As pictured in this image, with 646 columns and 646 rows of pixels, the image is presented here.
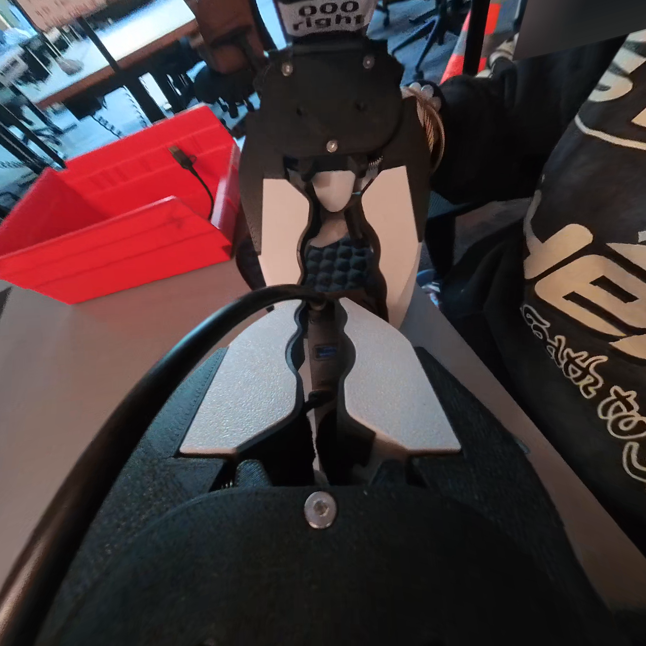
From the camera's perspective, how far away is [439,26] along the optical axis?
5.645 ft

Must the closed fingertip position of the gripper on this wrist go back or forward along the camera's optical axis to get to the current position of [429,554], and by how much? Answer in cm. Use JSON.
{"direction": "back", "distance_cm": 10.0}

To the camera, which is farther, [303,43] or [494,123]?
[494,123]

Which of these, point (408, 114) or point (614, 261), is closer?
point (408, 114)

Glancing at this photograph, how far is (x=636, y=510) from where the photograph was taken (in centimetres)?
16.5

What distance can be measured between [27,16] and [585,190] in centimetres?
145.0

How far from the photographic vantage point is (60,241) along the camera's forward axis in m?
0.29

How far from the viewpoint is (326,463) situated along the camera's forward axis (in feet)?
0.64

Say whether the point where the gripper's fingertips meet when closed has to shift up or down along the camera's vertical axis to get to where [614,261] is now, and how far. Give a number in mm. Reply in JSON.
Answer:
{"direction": "up", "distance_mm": 29}

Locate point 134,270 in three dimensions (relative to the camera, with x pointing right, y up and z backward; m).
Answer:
(-0.239, 0.067, -0.345)

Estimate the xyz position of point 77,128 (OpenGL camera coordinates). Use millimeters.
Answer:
(-3273, 2588, -3609)

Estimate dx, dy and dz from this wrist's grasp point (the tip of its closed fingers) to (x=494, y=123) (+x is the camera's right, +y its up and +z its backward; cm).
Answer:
(15.4, 17.0, -10.0)

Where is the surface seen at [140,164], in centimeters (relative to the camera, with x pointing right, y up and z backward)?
(-27.9, 24.2, -41.5)

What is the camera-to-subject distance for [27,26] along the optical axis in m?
3.71

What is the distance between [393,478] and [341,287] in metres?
0.21

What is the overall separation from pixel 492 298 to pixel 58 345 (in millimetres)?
534

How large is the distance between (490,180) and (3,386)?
0.63 meters

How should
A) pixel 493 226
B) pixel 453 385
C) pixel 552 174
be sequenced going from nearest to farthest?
pixel 453 385 < pixel 552 174 < pixel 493 226

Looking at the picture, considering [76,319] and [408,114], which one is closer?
[408,114]

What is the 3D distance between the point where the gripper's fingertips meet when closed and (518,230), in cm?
29.0

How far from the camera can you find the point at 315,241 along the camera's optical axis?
19.6 cm

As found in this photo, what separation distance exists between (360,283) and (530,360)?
0.532ft

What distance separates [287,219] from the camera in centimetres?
14.7

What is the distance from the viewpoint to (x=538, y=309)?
0.22 metres

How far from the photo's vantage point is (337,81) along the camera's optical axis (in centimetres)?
13.6

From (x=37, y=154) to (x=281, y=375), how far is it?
4892 millimetres

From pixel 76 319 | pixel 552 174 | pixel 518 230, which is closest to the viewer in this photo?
pixel 552 174
